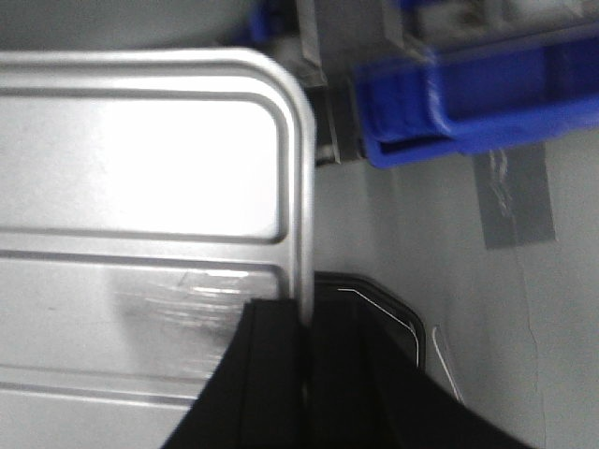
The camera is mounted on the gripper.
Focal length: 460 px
* **deeper of the surface at (563, 316) and the surface at (65, 265):** The surface at (563, 316)
* **the surface at (554, 275) farther than the surface at (41, 86) by:** 0.794 m
* **viewer distance to the tray @ (140, 169):** 0.109 m
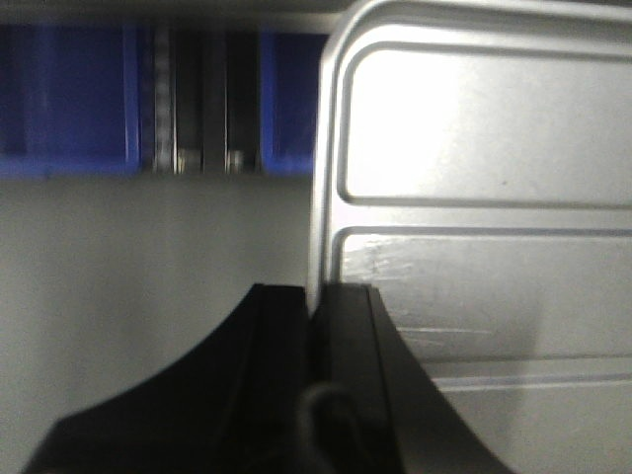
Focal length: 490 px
* **deeper of the surface at (623, 387) and the ridged tray floor @ (474, 129):** The surface at (623, 387)
* **the surface at (27, 356) farther than the surface at (329, 211) by:** 0.803 m
* **viewer distance to the surface at (528, 36):** 0.127 m
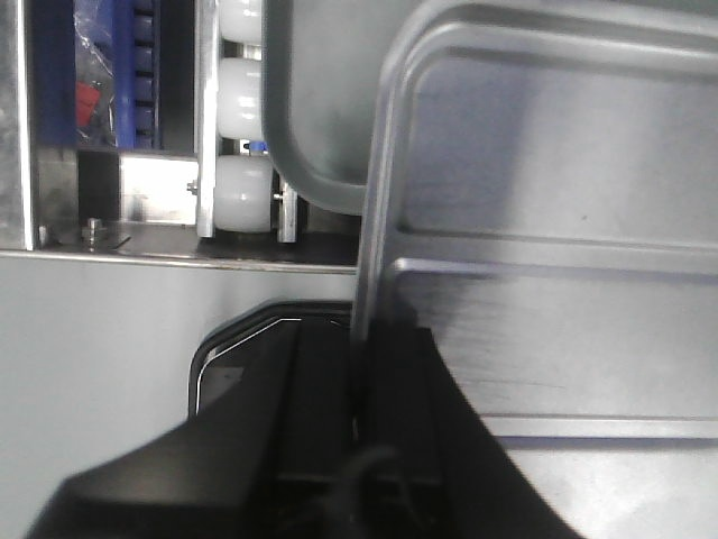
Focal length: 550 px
* **deeper of the surface at (355, 174) and the surface at (397, 270):** The surface at (355, 174)
* **the larger plain silver tray @ (321, 122) farther than the surface at (609, 279) by:** 0.089 m
* **viewer distance to the surface at (460, 394):** 0.093 m
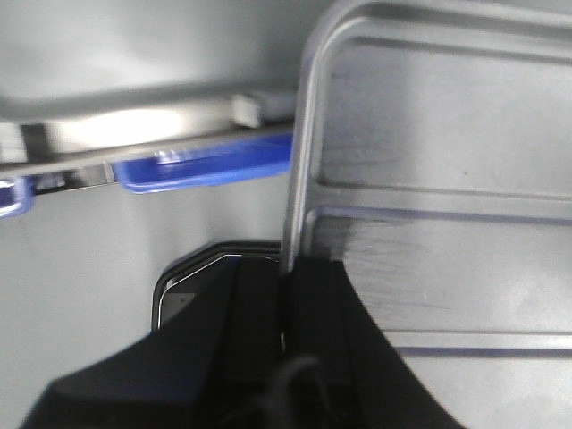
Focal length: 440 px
* **the surface at (384, 65) farther than the surface at (268, 359) by:** 0.047 m
* **viewer distance to the tray @ (448, 179):** 0.136 m
